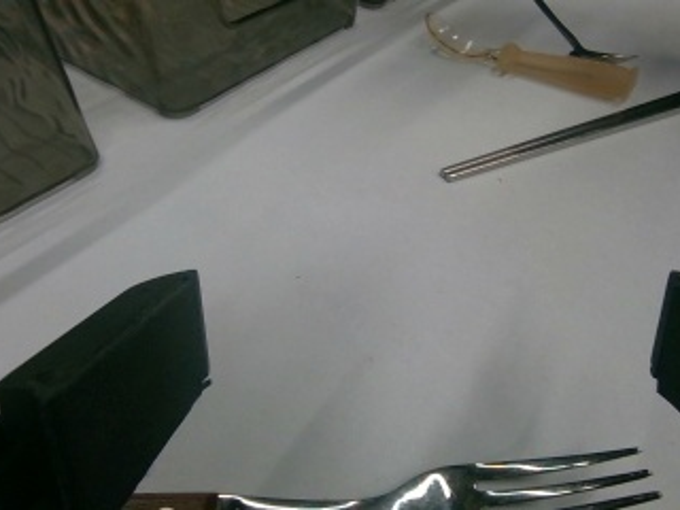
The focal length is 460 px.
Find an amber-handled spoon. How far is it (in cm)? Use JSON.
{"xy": [600, 79], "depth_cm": 26.1}
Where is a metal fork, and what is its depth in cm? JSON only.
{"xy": [576, 45], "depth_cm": 30.7}
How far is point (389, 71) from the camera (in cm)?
25.9
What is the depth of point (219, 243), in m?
0.165
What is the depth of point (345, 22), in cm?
28.2
